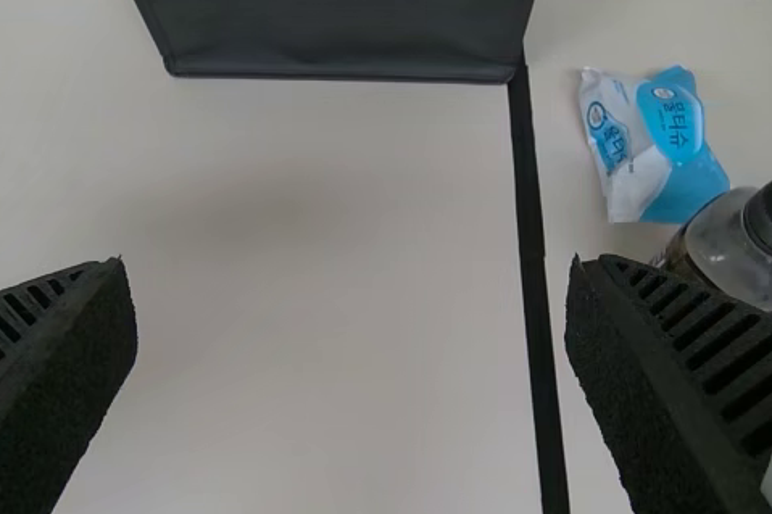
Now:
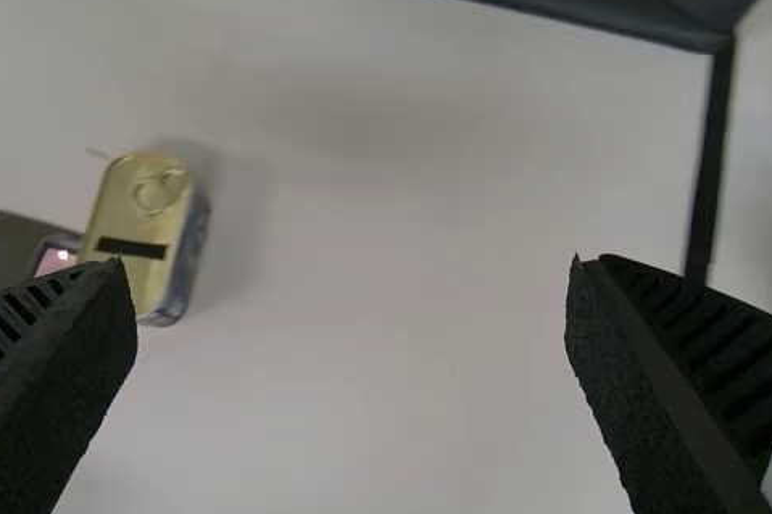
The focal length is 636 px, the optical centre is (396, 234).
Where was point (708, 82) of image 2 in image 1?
[507, 108]
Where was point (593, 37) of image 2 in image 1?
[405, 89]
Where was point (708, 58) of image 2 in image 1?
[503, 88]
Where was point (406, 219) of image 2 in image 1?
[270, 279]
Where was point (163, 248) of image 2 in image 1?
hidden
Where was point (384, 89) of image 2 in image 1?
[230, 170]
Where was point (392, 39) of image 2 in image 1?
[230, 125]
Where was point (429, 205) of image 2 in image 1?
[288, 262]
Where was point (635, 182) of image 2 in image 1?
[465, 203]
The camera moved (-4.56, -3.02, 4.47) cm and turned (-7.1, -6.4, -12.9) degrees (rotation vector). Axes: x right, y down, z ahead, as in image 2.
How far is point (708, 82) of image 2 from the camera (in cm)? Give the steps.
Match in image 1: (507, 108)
Lens distortion: small
With the camera's turn undone = (507, 108) rotated by (7.1, 6.4, 12.9) degrees = (623, 58)
Shift in x = 623 - 708 = -85 px
Pixels from centre = 623 - 396 = 227 px
Depth = (focal length × move right - pixels from centre × move ahead) / shift = (636 × (-4.56) - 227 × 4.47) / (-85) = (-2900.16 - 1014.69) / (-85) = -3914.85 / (-85) = 46.1 cm
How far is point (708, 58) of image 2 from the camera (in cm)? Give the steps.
Match in image 1: (503, 88)
Lens distortion: small
With the camera's turn undone = (503, 88) rotated by (7.1, 6.4, 12.9) degrees = (624, 35)
Shift in x = 624 - 708 = -84 px
Pixels from centre = 624 - 396 = 228 px
Depth = (focal length × move right - pixels from centre × move ahead) / shift = (636 × (-4.56) - 228 × 4.47) / (-84) = (-2900.16 - 1019.16) / (-84) = -3919.32 / (-84) = 46.7 cm
